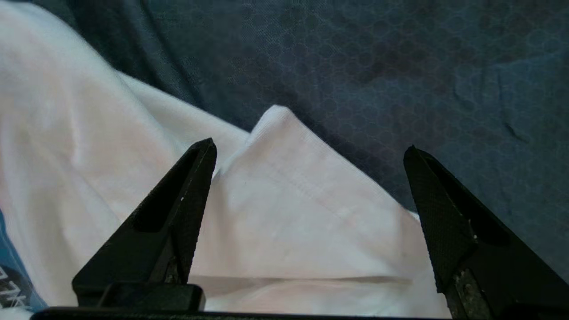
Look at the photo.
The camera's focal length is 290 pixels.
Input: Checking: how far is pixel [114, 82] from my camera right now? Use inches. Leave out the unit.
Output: 5.0
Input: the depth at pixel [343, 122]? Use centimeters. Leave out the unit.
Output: 14.9
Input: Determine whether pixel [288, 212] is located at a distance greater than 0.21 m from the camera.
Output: no
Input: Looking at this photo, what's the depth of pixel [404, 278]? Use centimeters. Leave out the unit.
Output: 16.3
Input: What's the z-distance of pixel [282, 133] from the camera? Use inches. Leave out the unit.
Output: 5.7
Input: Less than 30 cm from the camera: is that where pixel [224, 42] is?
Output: yes
